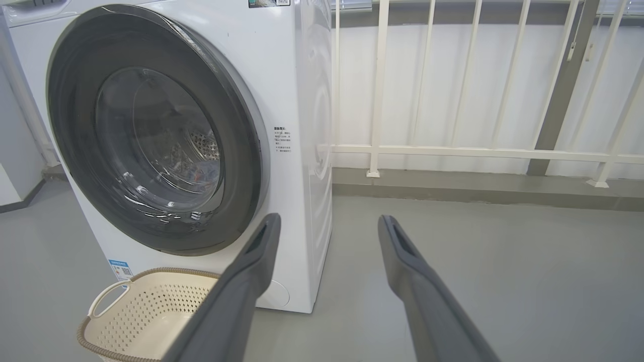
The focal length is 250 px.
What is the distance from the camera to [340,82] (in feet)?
3.755

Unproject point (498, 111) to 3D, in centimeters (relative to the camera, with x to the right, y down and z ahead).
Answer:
(82.1, -32.2, 113.4)

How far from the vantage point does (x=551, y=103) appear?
1.076 meters

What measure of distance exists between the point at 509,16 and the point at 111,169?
1.492 metres

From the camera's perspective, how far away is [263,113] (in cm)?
43.1

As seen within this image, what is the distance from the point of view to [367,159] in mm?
1308

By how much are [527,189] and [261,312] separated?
4.025 ft

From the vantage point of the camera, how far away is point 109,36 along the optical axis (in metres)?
0.392

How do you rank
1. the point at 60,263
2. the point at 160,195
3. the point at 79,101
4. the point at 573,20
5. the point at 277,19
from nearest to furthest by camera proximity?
the point at 277,19
the point at 79,101
the point at 160,195
the point at 60,263
the point at 573,20

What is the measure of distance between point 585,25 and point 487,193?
0.786 m

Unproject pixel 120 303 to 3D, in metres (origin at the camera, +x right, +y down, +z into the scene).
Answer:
(-0.465, 0.285, 0.545)

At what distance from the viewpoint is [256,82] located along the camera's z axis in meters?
0.413

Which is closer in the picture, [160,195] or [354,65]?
[160,195]

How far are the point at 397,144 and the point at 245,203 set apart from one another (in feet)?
3.204

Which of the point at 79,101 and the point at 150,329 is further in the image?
the point at 150,329

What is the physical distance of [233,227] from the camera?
47.2 cm

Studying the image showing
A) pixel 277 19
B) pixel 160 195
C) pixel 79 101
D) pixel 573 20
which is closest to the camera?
pixel 277 19

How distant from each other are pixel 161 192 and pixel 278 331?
1.432 feet

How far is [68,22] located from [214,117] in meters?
0.338

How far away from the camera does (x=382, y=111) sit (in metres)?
1.193

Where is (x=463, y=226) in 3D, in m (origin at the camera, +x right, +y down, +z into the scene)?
(0.558, 0.185, 0.973)

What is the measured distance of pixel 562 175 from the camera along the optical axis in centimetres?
119.9

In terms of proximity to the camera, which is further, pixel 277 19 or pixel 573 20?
pixel 573 20
